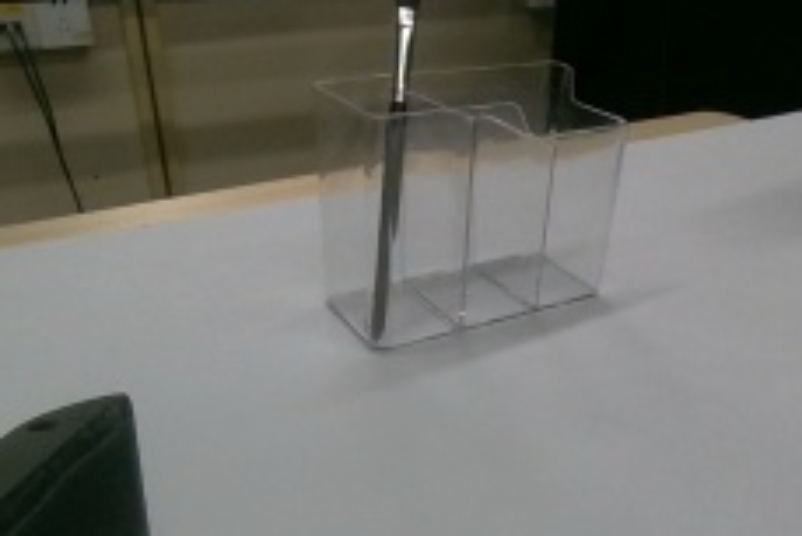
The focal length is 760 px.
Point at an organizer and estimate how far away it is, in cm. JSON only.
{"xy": [502, 152], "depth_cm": 30.5}
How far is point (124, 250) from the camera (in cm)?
40.9
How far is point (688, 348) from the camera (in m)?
0.339
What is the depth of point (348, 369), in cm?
31.7
